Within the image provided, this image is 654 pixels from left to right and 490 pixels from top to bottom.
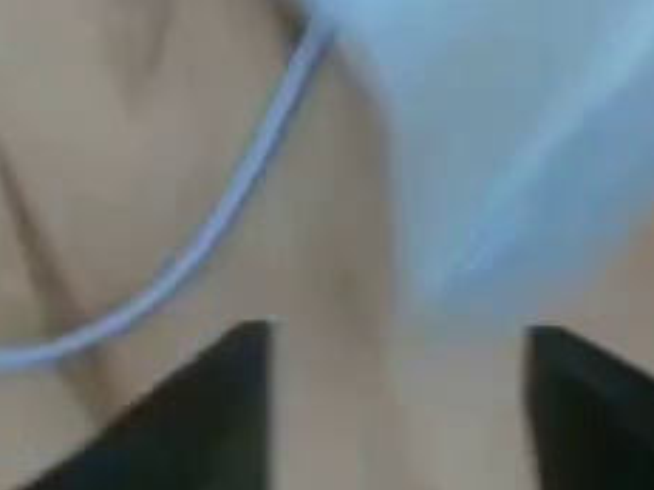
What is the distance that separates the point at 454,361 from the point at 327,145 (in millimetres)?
58

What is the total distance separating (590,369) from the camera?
0.302ft

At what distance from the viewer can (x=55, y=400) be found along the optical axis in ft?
0.64

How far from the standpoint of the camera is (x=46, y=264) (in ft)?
0.64

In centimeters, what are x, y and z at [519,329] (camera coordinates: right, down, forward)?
(4.5, 2.0, 21.8)

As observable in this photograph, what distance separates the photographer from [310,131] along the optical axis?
8.13 inches

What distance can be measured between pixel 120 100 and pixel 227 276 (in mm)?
45

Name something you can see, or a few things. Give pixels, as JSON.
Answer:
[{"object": "bulb", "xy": [525, 32]}]

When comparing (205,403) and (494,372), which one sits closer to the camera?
(205,403)

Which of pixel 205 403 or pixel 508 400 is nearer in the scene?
pixel 205 403

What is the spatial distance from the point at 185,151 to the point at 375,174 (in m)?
0.04

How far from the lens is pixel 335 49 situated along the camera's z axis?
207 millimetres

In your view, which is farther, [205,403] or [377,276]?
[377,276]

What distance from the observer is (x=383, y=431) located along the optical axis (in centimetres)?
21.1

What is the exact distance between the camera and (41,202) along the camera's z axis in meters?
0.20

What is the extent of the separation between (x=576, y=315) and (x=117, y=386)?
10.7cm

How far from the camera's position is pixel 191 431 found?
7.5 centimetres

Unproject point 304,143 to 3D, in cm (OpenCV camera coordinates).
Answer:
(-0.5, -2.3, 20.6)
